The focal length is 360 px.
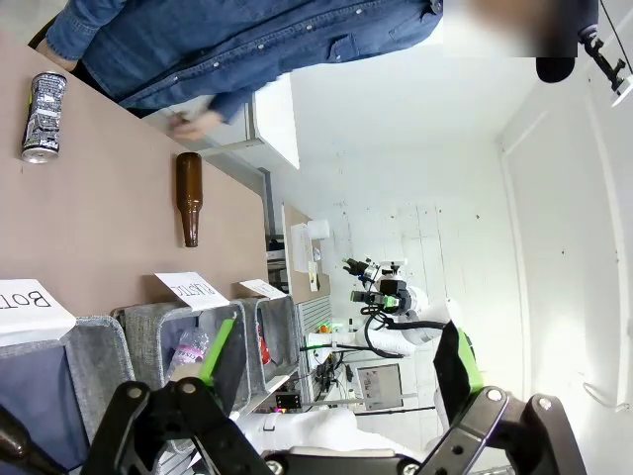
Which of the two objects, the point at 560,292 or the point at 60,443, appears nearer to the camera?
the point at 60,443

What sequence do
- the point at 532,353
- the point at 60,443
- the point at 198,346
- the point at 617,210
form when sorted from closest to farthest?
the point at 60,443 → the point at 198,346 → the point at 617,210 → the point at 532,353

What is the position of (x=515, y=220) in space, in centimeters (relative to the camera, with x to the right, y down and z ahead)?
(200.3, -22.9, 322.8)

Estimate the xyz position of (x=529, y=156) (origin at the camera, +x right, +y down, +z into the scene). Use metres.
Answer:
(1.948, -0.787, 2.820)

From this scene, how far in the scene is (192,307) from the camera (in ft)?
1.768

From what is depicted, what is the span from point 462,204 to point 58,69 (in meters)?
3.511

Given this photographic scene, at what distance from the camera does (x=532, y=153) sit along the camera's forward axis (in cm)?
276.5

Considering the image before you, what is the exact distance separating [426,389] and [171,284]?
3.051 metres

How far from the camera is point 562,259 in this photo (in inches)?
97.63

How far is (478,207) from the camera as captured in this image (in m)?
3.337

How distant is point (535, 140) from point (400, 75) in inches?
53.81

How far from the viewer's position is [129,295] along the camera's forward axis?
0.523 metres

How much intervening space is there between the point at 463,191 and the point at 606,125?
1741 millimetres

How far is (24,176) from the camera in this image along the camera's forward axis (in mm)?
337

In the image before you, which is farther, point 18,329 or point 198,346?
point 198,346

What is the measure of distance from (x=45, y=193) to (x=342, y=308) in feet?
9.719

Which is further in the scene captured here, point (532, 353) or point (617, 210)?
point (532, 353)

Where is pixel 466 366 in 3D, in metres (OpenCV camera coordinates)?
(0.049, 0.041, 0.106)

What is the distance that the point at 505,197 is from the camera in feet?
10.746

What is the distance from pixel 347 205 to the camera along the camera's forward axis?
365.3 cm

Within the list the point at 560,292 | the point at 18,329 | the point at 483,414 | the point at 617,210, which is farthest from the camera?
the point at 560,292

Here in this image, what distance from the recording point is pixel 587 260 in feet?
7.015

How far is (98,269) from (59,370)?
0.165 m
